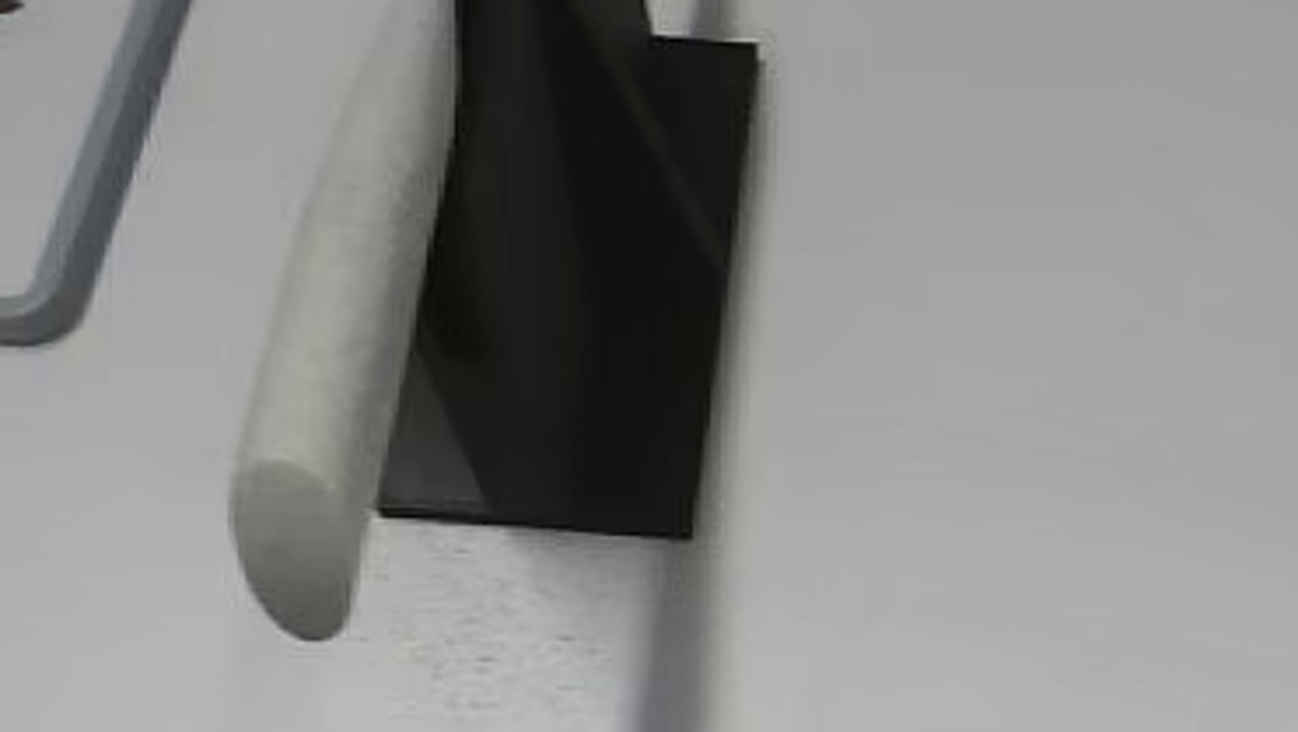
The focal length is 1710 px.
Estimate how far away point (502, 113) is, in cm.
34.0
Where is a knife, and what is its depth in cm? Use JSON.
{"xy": [348, 281], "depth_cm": 27.9}
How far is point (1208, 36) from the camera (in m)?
0.492
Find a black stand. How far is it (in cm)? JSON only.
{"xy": [596, 281], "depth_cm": 42.3}
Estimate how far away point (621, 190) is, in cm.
41.9
